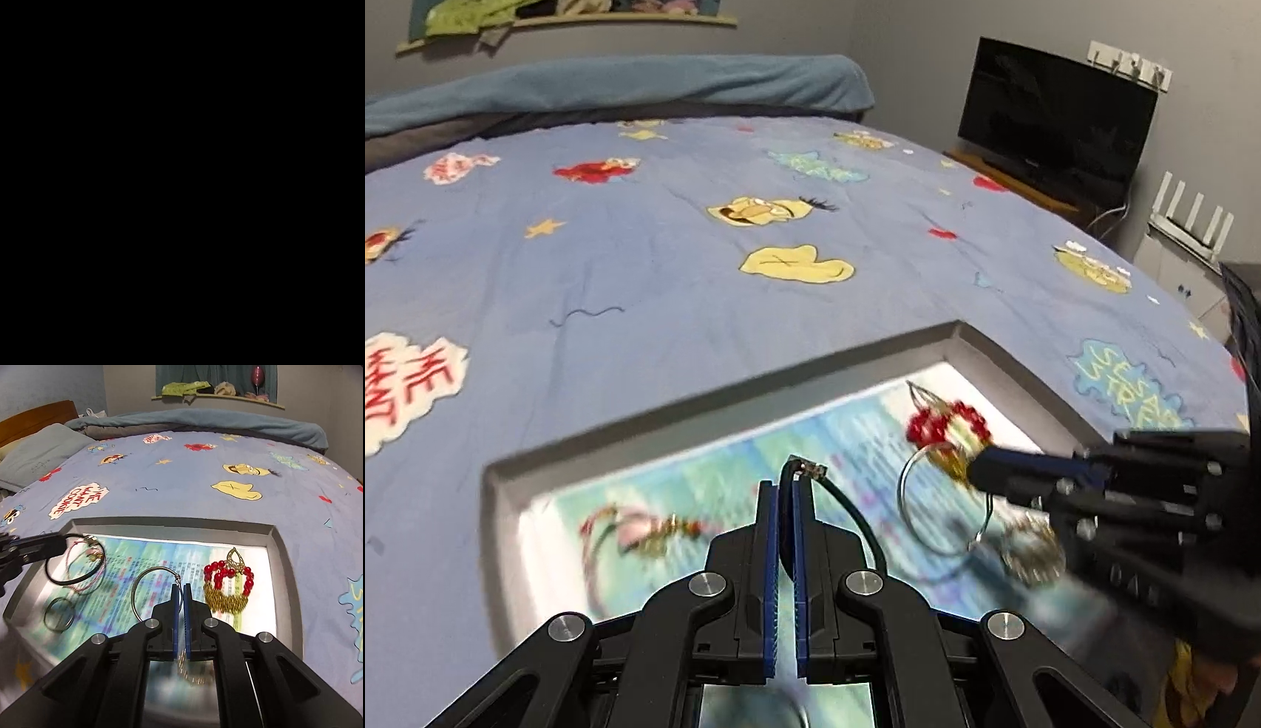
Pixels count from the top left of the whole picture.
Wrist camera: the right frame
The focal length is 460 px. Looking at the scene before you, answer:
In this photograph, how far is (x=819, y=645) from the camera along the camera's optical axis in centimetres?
6.1

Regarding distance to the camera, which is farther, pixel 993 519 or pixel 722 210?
pixel 722 210

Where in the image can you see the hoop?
(909, 486)

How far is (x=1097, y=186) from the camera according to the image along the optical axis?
1.171 meters

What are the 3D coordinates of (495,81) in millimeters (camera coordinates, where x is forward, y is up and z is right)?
(660, 623, -666)

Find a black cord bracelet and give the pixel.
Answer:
(862, 524)

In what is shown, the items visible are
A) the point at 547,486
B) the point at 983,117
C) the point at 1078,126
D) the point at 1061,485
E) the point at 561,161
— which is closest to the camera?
the point at 1061,485

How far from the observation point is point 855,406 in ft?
0.871

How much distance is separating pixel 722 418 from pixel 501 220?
407 millimetres

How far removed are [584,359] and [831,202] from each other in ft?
1.295

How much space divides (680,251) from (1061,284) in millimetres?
433

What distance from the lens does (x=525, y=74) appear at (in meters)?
0.698

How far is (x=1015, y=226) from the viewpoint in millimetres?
633

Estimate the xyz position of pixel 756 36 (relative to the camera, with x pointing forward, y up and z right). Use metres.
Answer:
(1.879, 1.679, -0.257)

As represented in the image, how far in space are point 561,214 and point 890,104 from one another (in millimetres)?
2028

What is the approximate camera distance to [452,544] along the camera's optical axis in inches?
5.95

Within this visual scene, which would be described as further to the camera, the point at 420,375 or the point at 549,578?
the point at 420,375

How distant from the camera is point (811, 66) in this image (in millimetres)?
1030

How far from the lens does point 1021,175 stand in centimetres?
140.4
